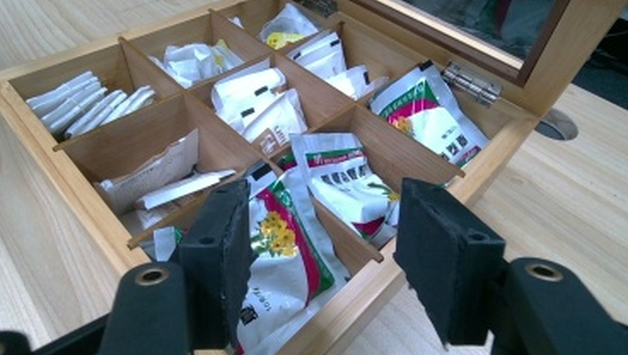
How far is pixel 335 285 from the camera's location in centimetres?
17.9

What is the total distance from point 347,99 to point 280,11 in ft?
0.463

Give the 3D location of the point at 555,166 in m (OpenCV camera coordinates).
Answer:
(0.199, -0.009, 0.316)

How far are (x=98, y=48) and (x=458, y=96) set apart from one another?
0.230 meters

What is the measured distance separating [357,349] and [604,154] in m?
0.287

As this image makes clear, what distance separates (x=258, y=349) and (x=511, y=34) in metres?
0.234

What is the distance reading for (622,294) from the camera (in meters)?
0.244

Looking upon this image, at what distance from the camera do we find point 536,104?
0.231 meters

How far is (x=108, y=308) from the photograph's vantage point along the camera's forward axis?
19.6 centimetres

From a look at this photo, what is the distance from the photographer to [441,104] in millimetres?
245

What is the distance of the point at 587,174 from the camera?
12.33 inches

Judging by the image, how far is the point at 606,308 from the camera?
9.30 inches

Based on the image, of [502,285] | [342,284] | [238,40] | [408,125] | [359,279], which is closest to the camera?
[502,285]

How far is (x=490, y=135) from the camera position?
0.792 feet

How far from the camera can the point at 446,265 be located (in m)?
0.076

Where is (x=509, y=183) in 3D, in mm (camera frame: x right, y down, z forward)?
(151, 5, 296)

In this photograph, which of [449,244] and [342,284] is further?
[342,284]

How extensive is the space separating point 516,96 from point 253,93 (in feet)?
0.532

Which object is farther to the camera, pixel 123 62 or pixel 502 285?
pixel 123 62

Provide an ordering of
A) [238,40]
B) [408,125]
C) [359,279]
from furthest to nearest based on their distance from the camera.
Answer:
[238,40] > [408,125] > [359,279]

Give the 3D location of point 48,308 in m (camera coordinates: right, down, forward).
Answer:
(-0.144, 0.071, 0.192)

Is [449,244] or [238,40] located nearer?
[449,244]
